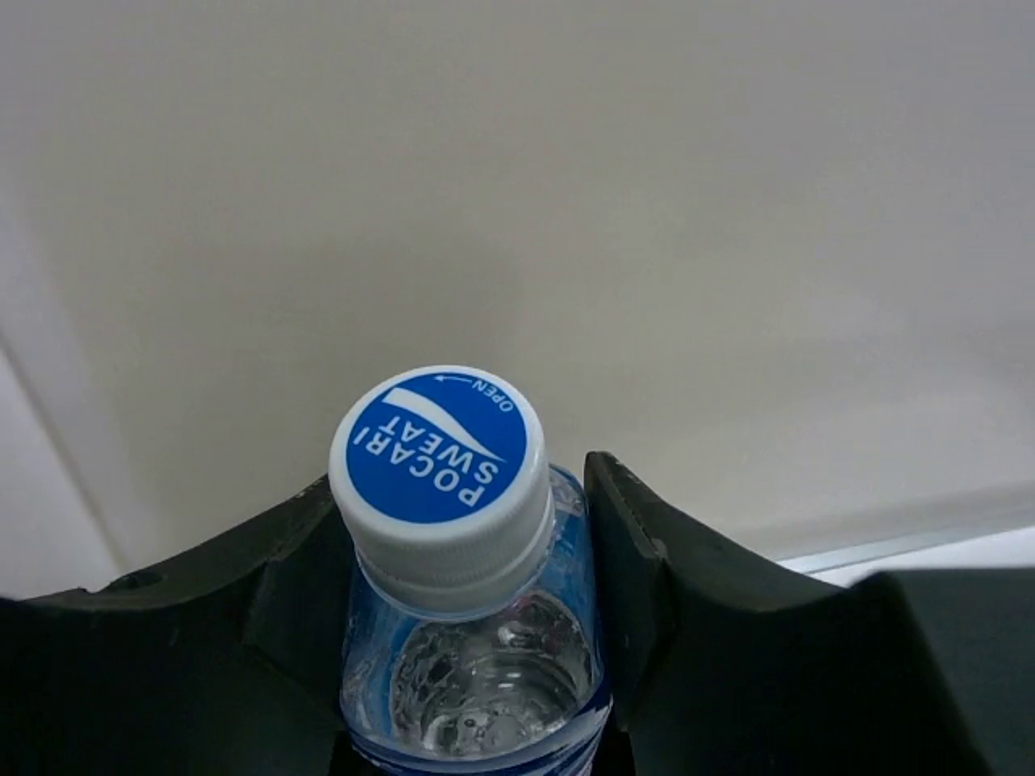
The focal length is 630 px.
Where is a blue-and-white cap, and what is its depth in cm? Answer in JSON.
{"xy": [440, 469], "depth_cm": 9.4}
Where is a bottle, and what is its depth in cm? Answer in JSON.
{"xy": [473, 674], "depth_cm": 11.0}
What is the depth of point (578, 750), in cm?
11.4
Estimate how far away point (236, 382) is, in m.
0.40
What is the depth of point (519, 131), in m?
0.35
